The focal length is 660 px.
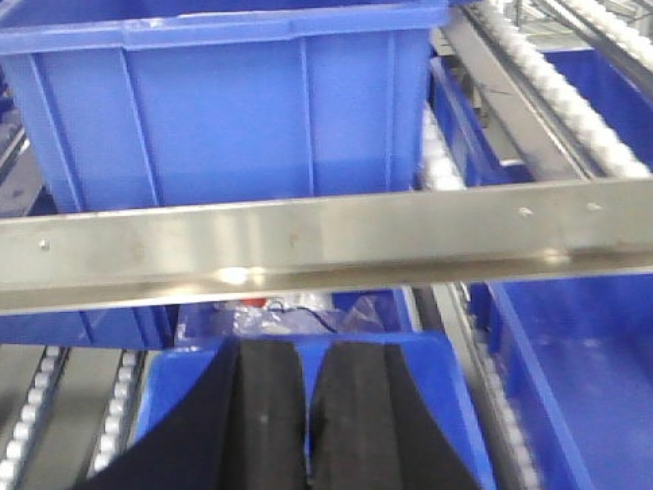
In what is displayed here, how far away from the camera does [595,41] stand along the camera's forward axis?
100.7 cm

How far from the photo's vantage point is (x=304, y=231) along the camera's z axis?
547 mm

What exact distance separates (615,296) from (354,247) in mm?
665

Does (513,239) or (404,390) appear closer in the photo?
(404,390)

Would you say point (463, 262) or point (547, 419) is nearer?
point (463, 262)

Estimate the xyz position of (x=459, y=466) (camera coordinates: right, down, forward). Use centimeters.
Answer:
(1.7, 2.8, 8.6)

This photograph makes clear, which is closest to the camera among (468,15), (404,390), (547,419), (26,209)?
(404,390)

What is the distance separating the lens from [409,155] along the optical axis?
0.596 metres

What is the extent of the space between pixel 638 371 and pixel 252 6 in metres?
0.790

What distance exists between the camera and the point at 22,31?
0.487m

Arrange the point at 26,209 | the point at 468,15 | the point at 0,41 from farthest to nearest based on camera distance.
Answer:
1. the point at 468,15
2. the point at 26,209
3. the point at 0,41

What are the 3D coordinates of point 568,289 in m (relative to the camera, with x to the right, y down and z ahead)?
(0.382, 0.070, 1.083)

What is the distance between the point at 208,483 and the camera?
2.93 inches

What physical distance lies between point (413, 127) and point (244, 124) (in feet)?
0.478

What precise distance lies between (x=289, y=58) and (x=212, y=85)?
0.065m

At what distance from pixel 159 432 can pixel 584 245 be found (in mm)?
564

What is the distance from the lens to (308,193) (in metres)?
0.586

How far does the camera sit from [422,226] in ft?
1.825

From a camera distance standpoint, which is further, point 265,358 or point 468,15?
point 468,15

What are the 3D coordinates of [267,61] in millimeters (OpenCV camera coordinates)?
(-45, -142, 513)

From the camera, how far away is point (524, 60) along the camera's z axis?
908 millimetres

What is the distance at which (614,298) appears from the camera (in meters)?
1.068

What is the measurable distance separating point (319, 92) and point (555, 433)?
21.14 inches
